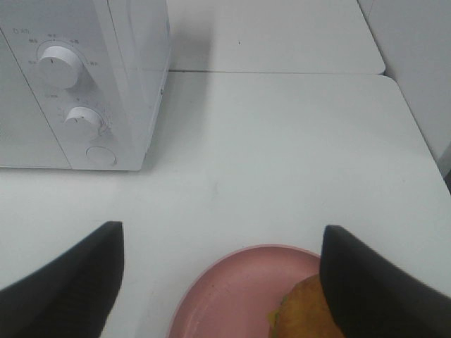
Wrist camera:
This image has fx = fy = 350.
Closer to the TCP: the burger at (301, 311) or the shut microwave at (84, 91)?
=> the burger
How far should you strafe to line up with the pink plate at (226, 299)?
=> right by 0.5 cm
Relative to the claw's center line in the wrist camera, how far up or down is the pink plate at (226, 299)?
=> down by 19.6 cm
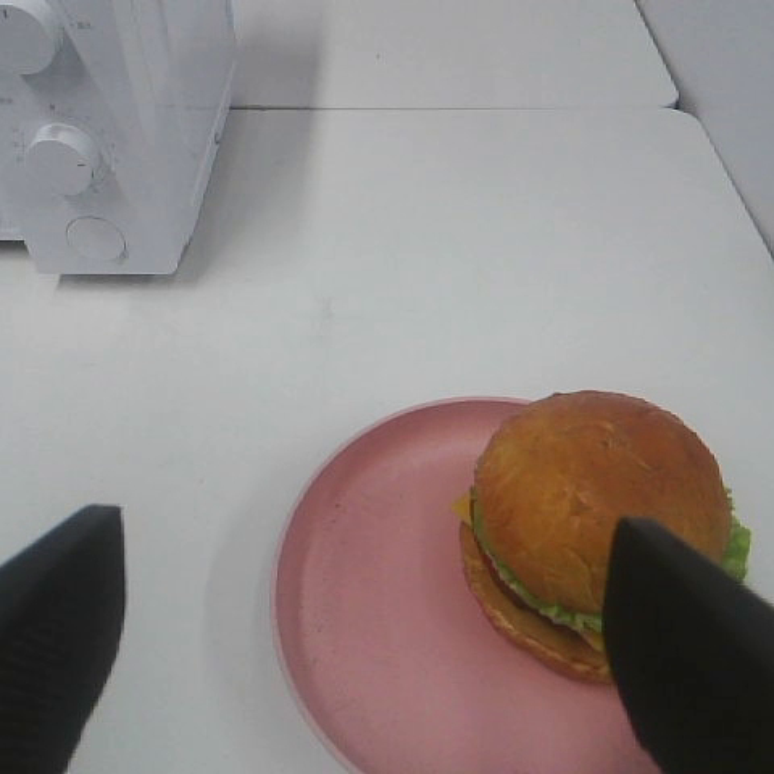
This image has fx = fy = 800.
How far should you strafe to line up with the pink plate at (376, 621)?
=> right by 0.5 cm
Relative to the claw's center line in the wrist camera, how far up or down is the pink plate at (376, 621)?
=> down by 17.0 cm
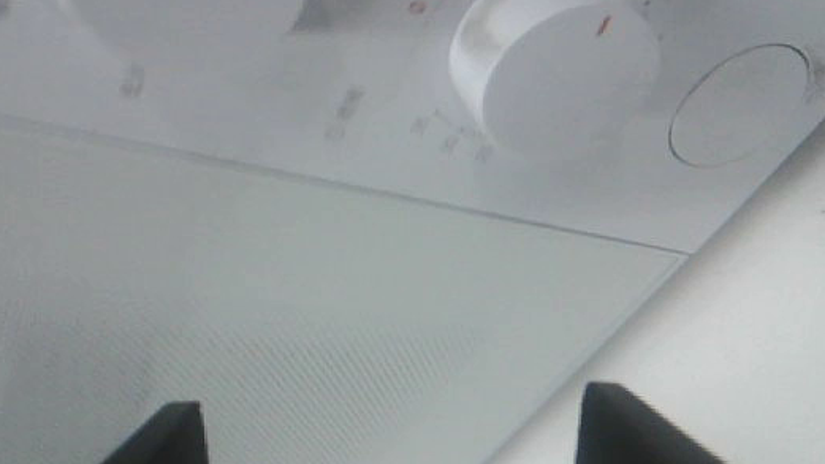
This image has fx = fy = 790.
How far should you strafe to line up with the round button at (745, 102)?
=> right by 8.9 cm
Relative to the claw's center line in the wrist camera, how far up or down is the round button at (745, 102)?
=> up by 3.6 cm
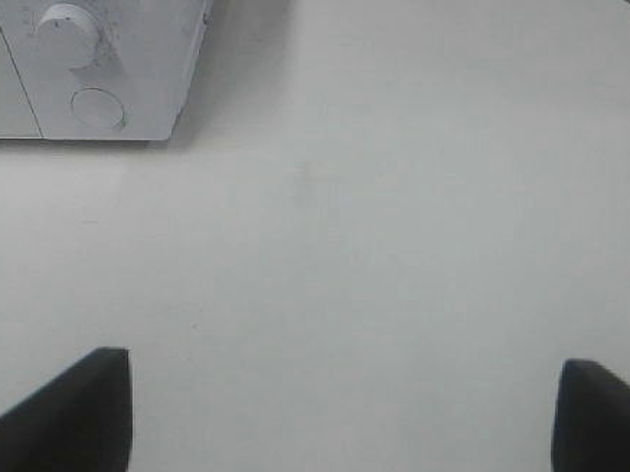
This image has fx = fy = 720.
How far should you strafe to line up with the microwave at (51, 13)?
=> left by 17.6 cm
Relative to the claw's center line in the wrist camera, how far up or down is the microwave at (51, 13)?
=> up by 2.9 cm
